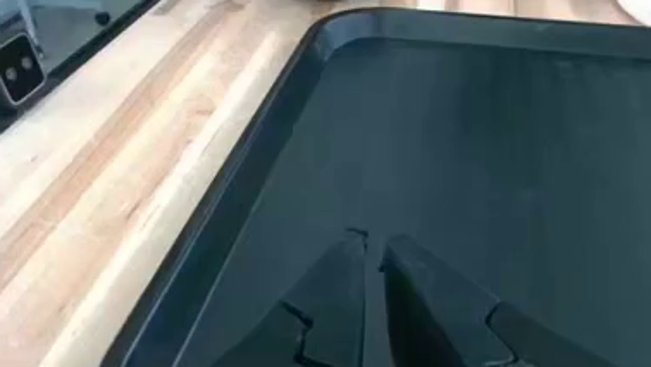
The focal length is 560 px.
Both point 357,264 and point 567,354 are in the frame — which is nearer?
point 567,354

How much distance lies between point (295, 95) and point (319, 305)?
34.6cm

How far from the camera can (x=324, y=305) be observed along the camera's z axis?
74 mm

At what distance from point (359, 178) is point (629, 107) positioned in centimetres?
21.9

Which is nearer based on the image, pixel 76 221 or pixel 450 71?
pixel 76 221

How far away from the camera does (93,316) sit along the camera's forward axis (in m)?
0.276

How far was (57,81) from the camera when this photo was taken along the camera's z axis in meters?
0.461

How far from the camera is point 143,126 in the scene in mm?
408

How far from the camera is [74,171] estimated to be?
1.202 feet

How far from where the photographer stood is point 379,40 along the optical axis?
0.506 metres

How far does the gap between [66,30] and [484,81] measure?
269.0cm

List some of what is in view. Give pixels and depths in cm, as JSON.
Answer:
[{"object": "tray", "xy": [558, 152], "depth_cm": 36.9}]

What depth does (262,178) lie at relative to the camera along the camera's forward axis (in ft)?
1.143

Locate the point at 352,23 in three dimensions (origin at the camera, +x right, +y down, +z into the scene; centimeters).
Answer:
(2.4, -14.4, 49.9)

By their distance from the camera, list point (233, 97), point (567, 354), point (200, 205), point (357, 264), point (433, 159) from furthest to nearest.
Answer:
point (233, 97), point (433, 159), point (200, 205), point (357, 264), point (567, 354)

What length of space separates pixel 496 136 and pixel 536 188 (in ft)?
0.183

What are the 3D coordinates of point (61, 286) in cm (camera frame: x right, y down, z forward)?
(-13.6, 5.3, 29.1)

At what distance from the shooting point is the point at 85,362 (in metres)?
0.256
